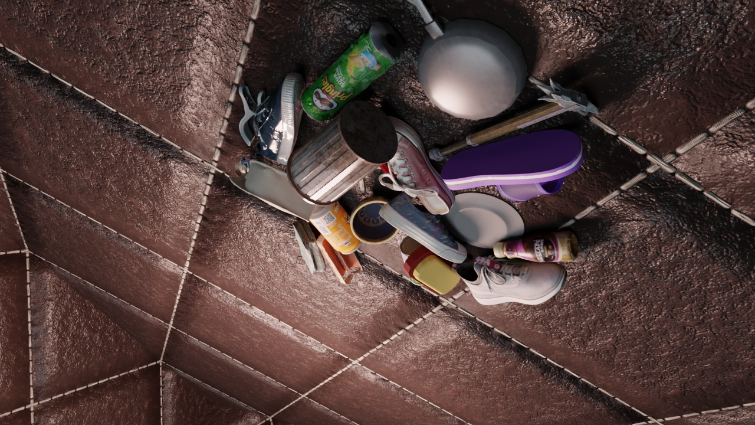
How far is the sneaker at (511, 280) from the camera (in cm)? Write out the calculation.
Opposite edges: (455, 271), (565, 280)
Real size across the view ≈ 24.0 cm
Apparent size = sqrt((565 - 455)^2 + (280 - 271)^2) = 110 px
Focal length ≈ 540 px
Distance from the camera = focal length * real size / apparent size = 540 * 24.0 / 110 = 117.8 cm
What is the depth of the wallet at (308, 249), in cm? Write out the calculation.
Opposite edges: (299, 219), (319, 272)
Real size across the view ≈ 14.9 cm
Apparent size = sqrt((319 - 299)^2 + (272 - 219)^2) = 57 px
Distance from the camera = focal length * real size / apparent size = 540 * 14.9 / 57 = 141.2 cm
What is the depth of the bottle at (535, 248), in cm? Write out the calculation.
Opposite edges: (493, 252), (578, 245)
Real size across the view ≈ 17.5 cm
Apparent size = sqrt((578 - 493)^2 + (252 - 245)^2) = 85 px
Distance from the camera = focal length * real size / apparent size = 540 * 17.5 / 85 = 111.2 cm
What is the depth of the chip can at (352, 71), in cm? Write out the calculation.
Opposite edges: (309, 117), (396, 30)
Real size across the view ≈ 21.0 cm
Apparent size = sqrt((396 - 309)^2 + (117 - 30)^2) = 123 px
Distance from the camera = focal length * real size / apparent size = 540 * 21.0 / 123 = 92.2 cm
